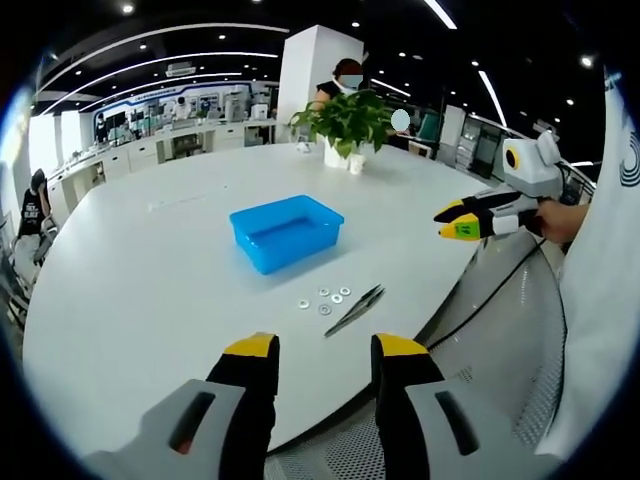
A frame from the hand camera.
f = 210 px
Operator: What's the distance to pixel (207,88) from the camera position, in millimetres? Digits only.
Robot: 3723
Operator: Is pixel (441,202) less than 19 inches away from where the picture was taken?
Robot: no
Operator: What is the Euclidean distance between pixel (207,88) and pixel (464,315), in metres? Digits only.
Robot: 6.201
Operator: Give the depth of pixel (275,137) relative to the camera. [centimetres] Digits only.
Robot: 349.6
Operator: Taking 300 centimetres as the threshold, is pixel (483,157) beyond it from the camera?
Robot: yes
